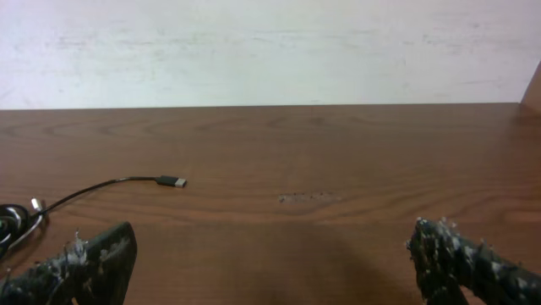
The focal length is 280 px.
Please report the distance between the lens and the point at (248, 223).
Approximately 12.7 in.

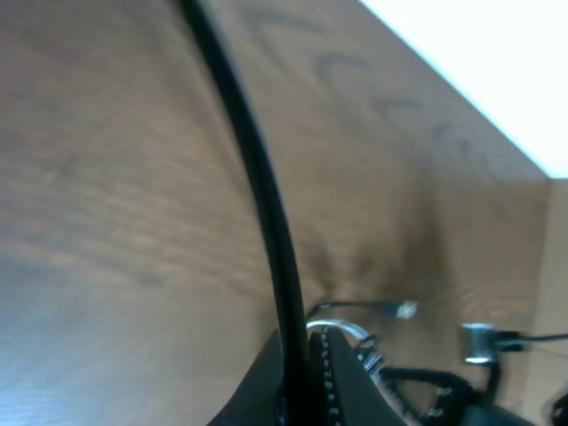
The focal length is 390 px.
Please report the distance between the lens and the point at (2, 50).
Approximately 9.7 in.

